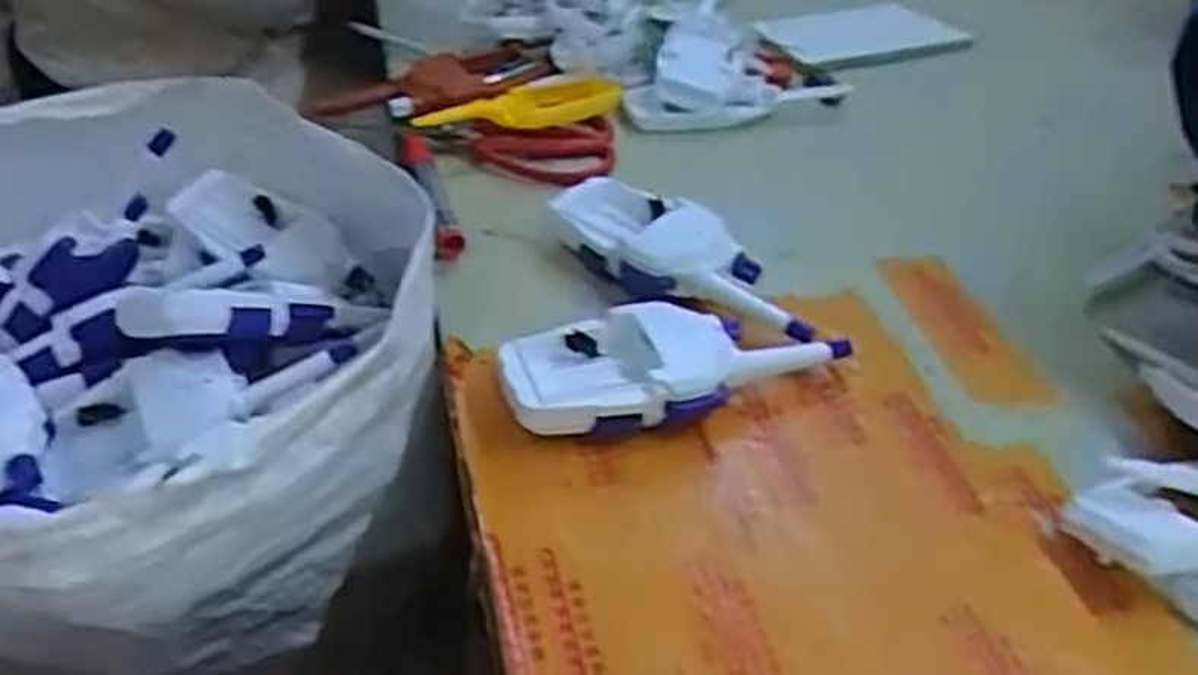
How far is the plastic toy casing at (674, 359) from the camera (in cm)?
47.3
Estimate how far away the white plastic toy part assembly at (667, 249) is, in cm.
53.2
